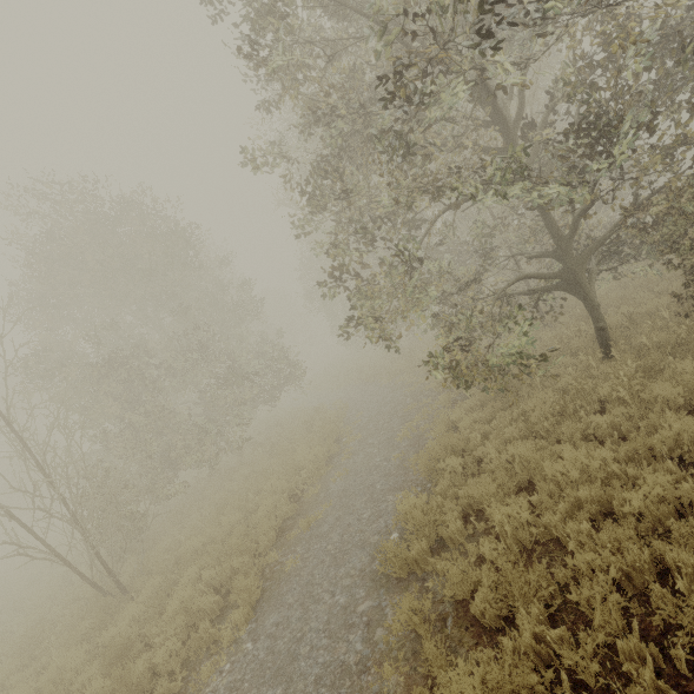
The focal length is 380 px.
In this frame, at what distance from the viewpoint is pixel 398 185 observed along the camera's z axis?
6.69m

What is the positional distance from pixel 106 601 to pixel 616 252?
15.2 metres

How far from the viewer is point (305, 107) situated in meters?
7.21

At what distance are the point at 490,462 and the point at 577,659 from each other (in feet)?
14.3

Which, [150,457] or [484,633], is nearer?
[484,633]

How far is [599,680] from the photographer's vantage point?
10.8 ft

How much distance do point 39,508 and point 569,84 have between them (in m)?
14.0

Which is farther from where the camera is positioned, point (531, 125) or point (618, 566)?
point (531, 125)

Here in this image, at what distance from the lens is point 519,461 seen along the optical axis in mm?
6414

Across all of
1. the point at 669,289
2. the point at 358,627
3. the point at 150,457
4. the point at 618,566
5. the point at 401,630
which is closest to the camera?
the point at 618,566

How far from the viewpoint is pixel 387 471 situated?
946cm

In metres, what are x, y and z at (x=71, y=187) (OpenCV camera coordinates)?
(-11.13, -6.41, 15.60)

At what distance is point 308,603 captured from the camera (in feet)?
20.7

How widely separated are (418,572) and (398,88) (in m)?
6.49

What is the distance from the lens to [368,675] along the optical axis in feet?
14.8

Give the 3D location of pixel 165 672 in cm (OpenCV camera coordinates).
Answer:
(-309, 555, 644)

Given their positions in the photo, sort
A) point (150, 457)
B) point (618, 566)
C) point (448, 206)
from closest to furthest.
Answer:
point (618, 566) < point (448, 206) < point (150, 457)

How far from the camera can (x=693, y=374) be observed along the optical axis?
238 inches

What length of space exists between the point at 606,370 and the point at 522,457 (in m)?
2.90

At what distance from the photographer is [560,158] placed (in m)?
6.04

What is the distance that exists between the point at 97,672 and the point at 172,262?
1338 cm

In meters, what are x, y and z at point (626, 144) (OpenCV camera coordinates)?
(3.63, -2.63, 4.85)
